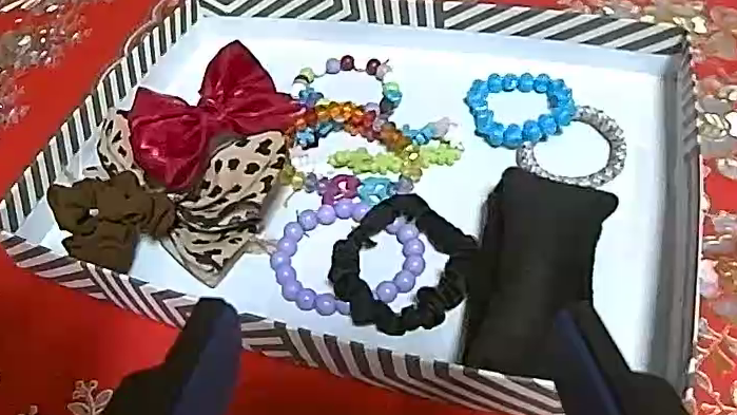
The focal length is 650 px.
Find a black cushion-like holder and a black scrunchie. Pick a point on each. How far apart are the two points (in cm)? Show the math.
Black cushion-like holder: at (532, 269), depth ≈ 23.4 cm
Black scrunchie: at (432, 302), depth ≈ 26.6 cm
Gap across the image ≈ 4.0 cm
Depth gap = 26.6 − 23.4 = 3.2 cm
Straight-line distance = √(gap across the image² + depth gap²) = √(4.0² + 3.2²) = 5.1 cm
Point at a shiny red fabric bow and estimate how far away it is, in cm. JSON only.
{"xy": [239, 102], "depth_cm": 35.7}
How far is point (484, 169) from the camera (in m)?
0.325
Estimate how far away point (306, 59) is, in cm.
41.4
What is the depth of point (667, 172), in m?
0.303
